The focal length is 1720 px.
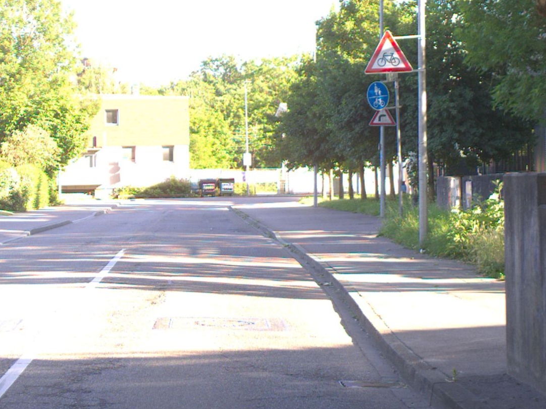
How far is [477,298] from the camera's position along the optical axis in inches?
781

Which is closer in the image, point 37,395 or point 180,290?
point 37,395

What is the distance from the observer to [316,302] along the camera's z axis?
2128 cm

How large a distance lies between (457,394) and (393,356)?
12.6 feet

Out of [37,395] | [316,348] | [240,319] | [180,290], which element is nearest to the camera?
[37,395]

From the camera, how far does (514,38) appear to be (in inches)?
1739

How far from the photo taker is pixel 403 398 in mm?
12675

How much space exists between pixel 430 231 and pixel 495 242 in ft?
23.6

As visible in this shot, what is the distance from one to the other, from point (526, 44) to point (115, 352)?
29.9 metres

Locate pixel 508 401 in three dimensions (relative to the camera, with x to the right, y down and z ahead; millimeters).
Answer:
(1500, 1250, 11092)

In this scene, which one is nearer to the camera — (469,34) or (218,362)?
(218,362)

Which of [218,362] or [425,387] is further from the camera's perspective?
[218,362]

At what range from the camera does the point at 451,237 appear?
1151 inches

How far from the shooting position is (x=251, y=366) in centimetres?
1432

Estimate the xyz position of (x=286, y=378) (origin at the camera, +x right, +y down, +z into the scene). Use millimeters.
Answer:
(107, 1368, 13628)

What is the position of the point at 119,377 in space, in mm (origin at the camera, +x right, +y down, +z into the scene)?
(-1208, 1347, 13485)

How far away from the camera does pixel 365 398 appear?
41.2 ft

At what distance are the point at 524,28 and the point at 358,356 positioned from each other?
32116 millimetres

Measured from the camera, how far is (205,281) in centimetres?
2444

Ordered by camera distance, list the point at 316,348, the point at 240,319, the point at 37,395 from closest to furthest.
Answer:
1. the point at 37,395
2. the point at 316,348
3. the point at 240,319

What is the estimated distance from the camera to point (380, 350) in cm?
1572

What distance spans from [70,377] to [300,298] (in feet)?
28.4

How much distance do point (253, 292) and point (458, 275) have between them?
329 cm
